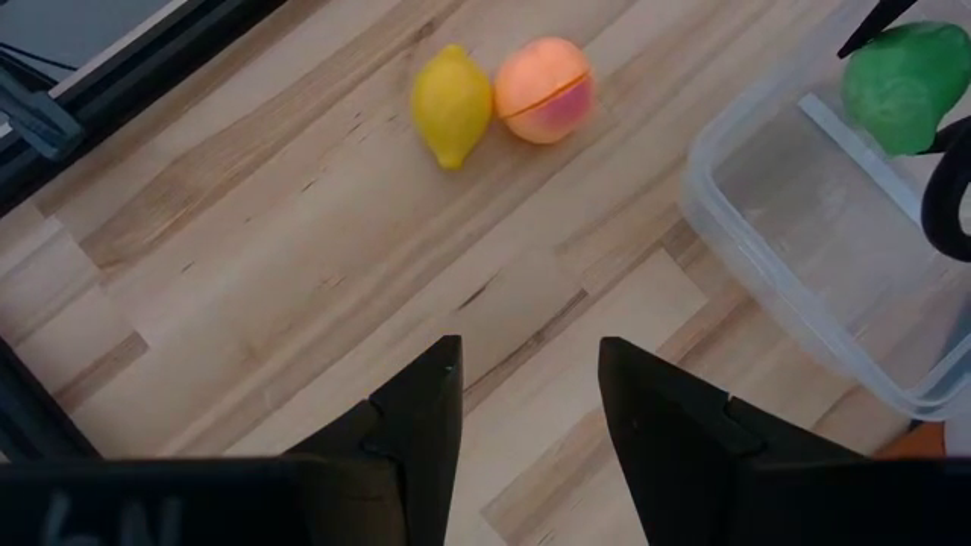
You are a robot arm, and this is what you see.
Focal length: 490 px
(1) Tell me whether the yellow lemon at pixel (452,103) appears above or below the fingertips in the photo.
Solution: The yellow lemon at pixel (452,103) appears above the fingertips in the photo.
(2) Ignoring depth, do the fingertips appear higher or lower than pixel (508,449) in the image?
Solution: The fingertips are higher in the image.
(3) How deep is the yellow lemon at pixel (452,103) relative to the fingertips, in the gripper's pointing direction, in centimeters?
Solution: About 16.5 centimeters, forward only.
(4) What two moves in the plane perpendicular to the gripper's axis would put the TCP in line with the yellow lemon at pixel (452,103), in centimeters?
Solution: Shift 2.9 centimeters to the left and 5.3 centimeters up.
